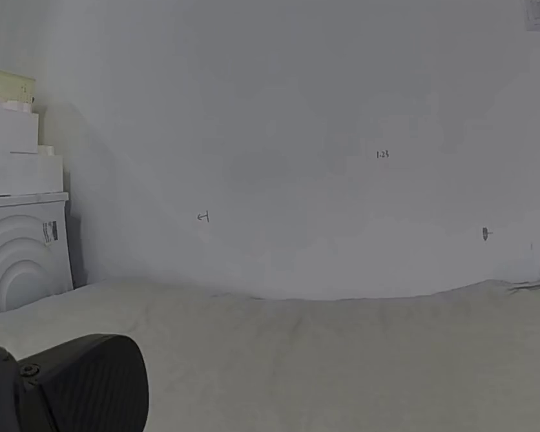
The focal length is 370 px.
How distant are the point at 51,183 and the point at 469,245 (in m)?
1.596

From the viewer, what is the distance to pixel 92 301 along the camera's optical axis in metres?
1.124

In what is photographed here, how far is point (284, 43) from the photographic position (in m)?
1.187

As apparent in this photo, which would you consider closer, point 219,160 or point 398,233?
point 398,233

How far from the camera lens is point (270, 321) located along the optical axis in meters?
0.988

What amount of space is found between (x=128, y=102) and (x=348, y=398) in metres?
1.311

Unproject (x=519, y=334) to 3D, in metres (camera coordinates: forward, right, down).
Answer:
(0.668, 0.537, 0.293)

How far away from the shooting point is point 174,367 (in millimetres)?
735

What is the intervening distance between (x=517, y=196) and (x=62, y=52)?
6.630 feet

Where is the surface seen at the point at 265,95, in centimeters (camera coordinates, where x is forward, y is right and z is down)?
(122.6, -2.3, -41.5)

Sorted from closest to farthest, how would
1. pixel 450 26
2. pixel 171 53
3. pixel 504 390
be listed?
pixel 504 390, pixel 450 26, pixel 171 53

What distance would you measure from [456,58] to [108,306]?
4.593 feet

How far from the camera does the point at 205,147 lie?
4.299ft

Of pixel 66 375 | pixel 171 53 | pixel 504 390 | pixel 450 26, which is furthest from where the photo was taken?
pixel 171 53

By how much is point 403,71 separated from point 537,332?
89.7 cm

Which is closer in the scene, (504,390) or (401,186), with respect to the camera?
(504,390)

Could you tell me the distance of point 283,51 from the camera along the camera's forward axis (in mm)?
1191

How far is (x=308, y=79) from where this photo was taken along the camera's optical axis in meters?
1.178

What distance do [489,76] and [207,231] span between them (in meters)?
1.141

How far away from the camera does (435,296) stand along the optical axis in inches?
40.94

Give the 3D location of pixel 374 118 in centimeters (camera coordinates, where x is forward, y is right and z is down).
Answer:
(113.2, 33.8, -31.9)

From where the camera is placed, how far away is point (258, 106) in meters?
1.238

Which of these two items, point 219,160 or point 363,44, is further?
point 219,160
